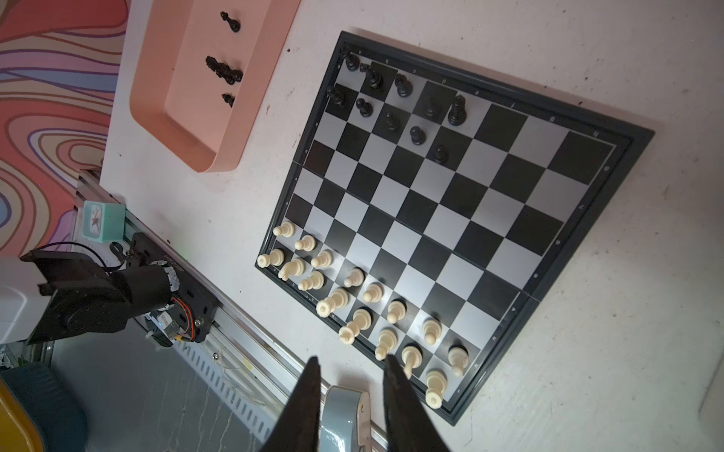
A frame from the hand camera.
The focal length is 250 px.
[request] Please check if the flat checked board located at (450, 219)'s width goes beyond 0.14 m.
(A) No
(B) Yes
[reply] (B) Yes
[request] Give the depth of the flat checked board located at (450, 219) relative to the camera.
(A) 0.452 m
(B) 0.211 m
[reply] (B) 0.211 m
